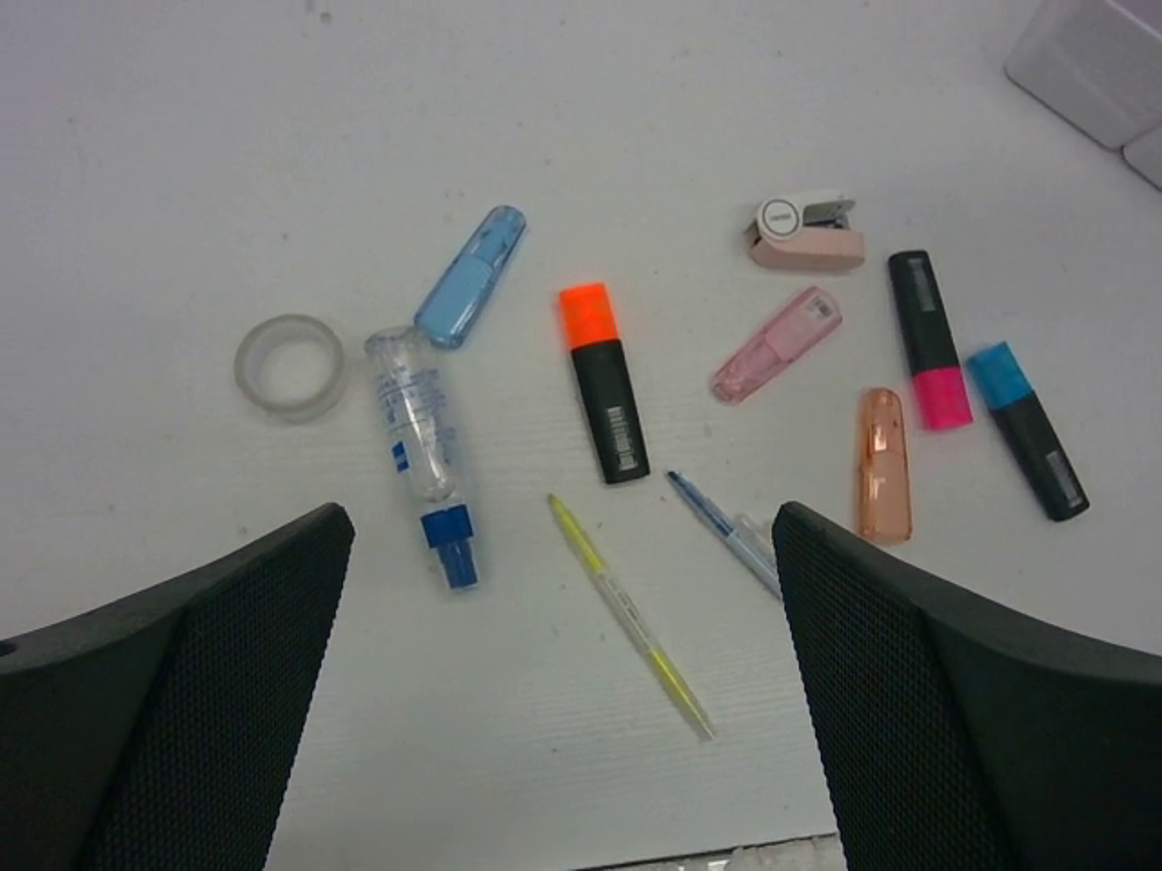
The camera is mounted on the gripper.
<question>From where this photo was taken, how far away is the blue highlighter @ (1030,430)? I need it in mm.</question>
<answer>394 mm</answer>
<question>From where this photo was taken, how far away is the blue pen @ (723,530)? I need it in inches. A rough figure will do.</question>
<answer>15 in</answer>
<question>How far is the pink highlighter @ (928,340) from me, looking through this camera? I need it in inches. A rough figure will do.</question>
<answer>16 in</answer>
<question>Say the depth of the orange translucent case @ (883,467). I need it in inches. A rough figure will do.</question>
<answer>15 in</answer>
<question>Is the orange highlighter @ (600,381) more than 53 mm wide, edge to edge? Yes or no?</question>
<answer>no</answer>
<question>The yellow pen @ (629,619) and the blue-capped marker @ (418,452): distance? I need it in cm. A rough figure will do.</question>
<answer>13 cm</answer>
